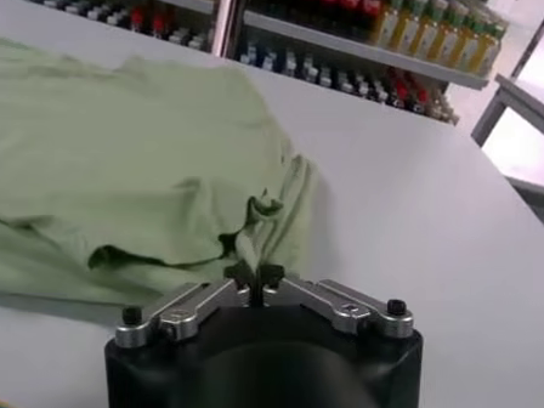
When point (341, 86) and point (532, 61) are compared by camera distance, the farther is point (532, 61).
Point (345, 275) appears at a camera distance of 30.1 centimetres.
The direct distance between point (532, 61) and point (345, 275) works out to 211.7 centimetres.
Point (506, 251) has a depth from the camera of 39.3 centimetres.
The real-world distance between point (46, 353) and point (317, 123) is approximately 41.1 centimetres.
